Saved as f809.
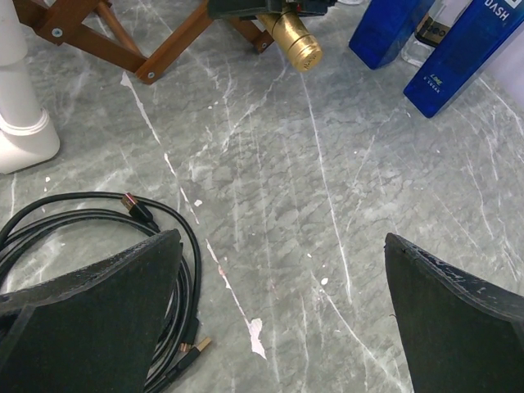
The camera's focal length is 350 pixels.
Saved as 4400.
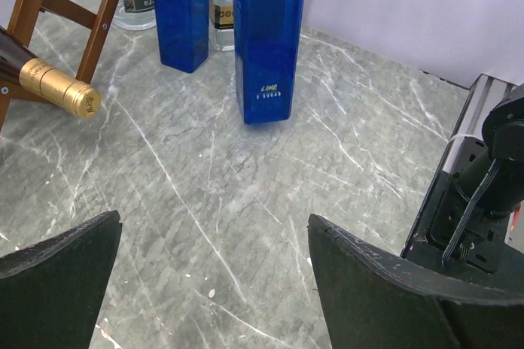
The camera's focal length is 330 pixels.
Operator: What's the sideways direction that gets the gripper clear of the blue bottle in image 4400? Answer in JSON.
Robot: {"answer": "right"}
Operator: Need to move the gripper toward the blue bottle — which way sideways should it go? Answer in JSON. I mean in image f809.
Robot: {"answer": "right"}
